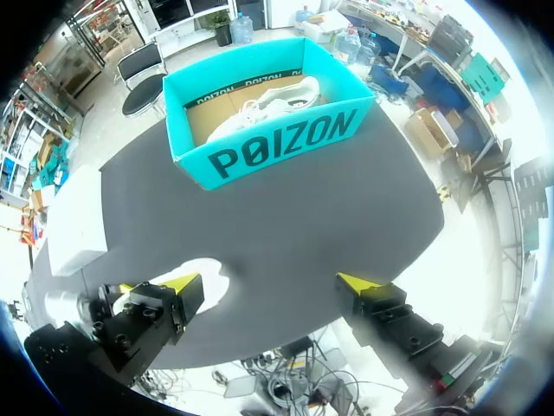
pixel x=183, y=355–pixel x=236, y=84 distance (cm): 76.9
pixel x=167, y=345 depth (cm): 32.4
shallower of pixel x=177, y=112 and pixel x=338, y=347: pixel x=177, y=112
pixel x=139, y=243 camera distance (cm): 38.2
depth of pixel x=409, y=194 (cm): 39.5
